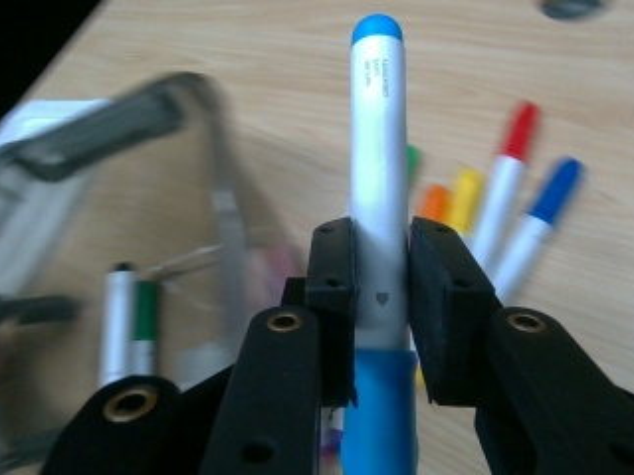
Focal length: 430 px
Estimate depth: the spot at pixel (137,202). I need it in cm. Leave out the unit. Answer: 38
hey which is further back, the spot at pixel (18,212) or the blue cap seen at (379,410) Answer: spot at pixel (18,212)
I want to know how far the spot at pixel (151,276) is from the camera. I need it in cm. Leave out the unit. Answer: 34
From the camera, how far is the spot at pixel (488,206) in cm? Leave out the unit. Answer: 25
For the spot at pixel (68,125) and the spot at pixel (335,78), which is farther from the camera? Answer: spot at pixel (335,78)
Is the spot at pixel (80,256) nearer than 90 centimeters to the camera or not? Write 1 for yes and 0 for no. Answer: 1
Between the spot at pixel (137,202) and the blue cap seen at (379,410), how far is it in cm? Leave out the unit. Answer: 34
